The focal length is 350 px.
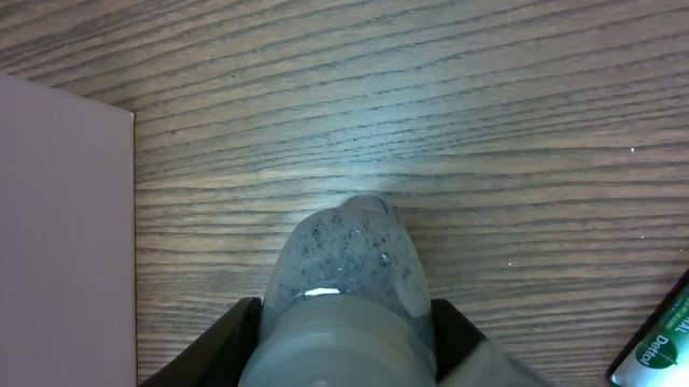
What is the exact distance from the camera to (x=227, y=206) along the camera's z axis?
0.648 ft

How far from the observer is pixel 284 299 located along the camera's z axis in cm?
8.9

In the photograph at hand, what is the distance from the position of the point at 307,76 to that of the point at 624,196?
0.174 meters

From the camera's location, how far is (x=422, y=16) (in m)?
0.183

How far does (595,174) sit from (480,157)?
0.057 m

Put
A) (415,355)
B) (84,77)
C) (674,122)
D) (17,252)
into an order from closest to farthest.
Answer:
(415,355)
(17,252)
(674,122)
(84,77)

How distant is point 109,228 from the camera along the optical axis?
0.181m

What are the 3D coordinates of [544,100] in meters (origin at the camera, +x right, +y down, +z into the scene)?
(0.103, -0.047, 0.176)

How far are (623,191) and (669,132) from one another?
3.5 centimetres

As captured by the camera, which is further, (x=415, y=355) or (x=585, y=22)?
(x=585, y=22)

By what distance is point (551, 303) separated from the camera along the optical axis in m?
0.177

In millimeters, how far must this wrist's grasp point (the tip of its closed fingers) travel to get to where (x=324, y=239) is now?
22

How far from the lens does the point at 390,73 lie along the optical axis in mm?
186

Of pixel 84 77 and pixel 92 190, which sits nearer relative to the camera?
pixel 92 190

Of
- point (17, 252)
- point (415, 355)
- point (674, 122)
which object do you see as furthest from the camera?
point (674, 122)

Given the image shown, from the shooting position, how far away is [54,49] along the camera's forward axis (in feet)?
0.690

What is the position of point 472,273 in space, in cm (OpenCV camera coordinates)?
(6.8, 4.3, 18.1)

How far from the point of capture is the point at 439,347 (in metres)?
0.081

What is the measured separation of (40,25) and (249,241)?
186 mm

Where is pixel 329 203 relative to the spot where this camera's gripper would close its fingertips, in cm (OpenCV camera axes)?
(-0.6, -2.9, 9.5)

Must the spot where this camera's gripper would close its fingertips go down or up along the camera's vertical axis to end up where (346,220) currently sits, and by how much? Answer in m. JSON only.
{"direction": "up", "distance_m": 0.027}

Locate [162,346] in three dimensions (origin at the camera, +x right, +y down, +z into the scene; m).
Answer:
(-0.105, 0.091, 0.203)

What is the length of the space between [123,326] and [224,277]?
59 mm

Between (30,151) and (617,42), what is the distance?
272 millimetres

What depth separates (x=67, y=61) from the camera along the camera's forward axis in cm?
20.9

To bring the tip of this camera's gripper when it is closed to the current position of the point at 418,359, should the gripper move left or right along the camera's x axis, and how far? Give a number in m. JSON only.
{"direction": "right", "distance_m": 0.017}

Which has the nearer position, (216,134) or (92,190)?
(92,190)
